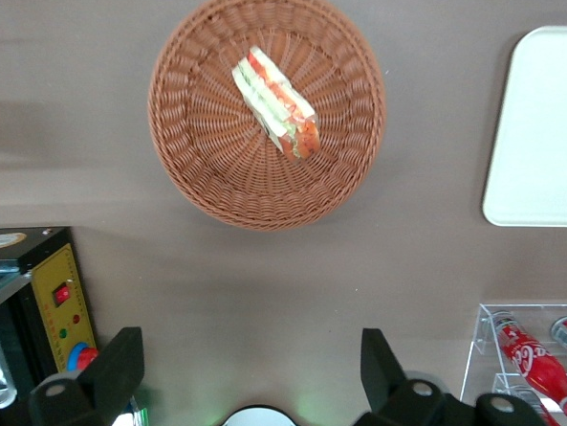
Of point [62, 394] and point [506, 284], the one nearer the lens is point [62, 394].
